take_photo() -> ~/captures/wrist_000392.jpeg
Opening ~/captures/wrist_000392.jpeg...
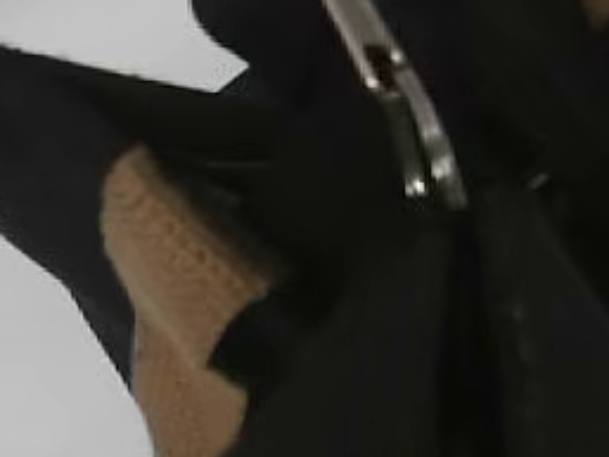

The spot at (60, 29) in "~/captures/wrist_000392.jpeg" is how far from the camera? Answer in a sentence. The camera is 36.1 centimetres from the spot at (60, 29) in "~/captures/wrist_000392.jpeg".
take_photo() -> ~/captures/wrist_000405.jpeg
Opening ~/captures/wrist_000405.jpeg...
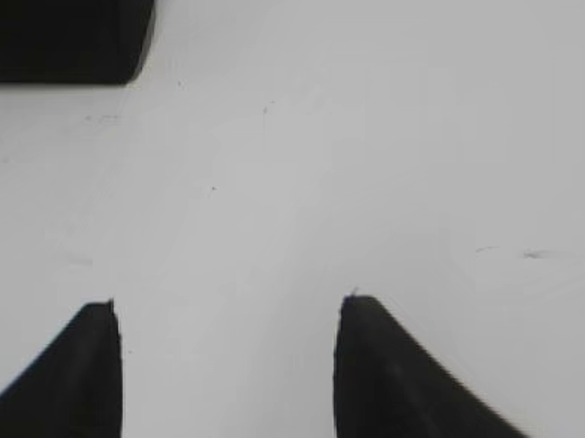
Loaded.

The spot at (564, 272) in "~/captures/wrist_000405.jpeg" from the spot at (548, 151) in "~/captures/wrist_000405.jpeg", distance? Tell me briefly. roughly 8.0 centimetres
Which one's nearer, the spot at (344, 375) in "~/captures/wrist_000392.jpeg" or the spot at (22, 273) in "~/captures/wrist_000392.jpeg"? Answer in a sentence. It's the spot at (344, 375) in "~/captures/wrist_000392.jpeg".
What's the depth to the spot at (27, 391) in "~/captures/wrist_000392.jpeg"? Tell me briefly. 34.2 centimetres or so.
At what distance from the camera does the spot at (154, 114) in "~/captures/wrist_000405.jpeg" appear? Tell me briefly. Roughly 42.9 centimetres.
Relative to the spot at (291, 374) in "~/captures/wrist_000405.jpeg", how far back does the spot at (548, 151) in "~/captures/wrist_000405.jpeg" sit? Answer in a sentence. I'd say 8.6 centimetres.
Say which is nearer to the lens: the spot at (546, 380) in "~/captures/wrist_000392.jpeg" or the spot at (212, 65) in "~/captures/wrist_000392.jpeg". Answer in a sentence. The spot at (546, 380) in "~/captures/wrist_000392.jpeg" is closest.
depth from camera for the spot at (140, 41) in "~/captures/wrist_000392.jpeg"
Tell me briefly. 35.7 centimetres or so.
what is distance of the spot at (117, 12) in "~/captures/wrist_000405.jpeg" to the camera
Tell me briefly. Maybe 39.9 centimetres.
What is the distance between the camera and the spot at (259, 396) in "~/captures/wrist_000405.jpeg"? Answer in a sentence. The depth is 33.9 centimetres.
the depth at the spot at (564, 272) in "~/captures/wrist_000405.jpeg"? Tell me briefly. Roughly 38.8 centimetres from the viewpoint.
